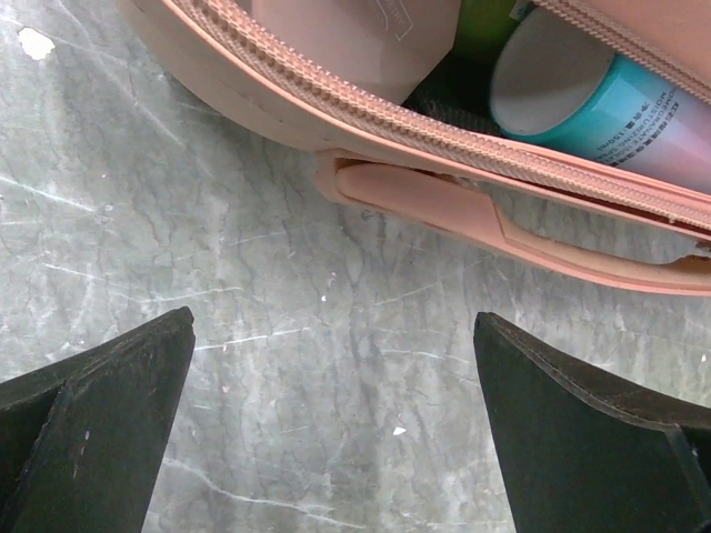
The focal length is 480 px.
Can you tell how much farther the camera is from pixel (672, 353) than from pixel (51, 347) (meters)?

0.127 m

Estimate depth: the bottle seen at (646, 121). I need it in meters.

0.125 m

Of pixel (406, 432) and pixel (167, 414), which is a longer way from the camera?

Pixel (406, 432)

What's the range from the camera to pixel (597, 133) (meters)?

0.126 m

